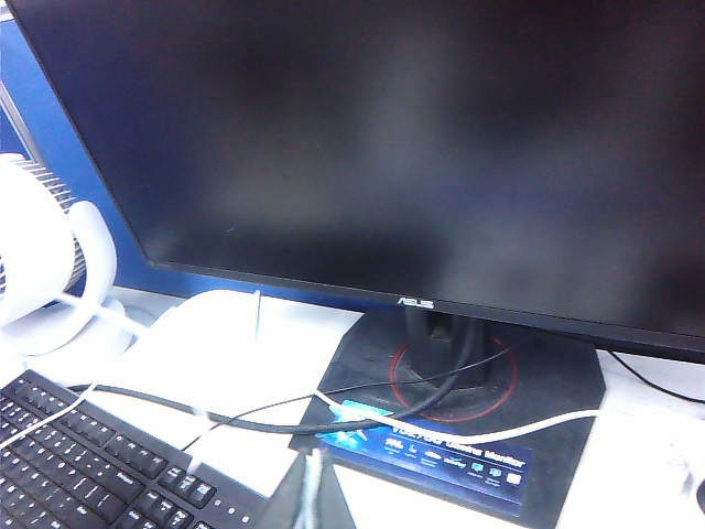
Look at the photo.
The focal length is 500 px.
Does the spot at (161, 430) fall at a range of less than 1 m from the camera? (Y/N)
Y
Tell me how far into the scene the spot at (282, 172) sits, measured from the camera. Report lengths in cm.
Somewhere near 36.5 cm.
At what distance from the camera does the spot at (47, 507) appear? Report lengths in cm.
43.9 cm, roughly.
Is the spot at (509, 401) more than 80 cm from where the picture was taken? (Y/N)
N
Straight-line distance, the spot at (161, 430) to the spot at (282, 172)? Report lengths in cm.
31.7 cm or so.
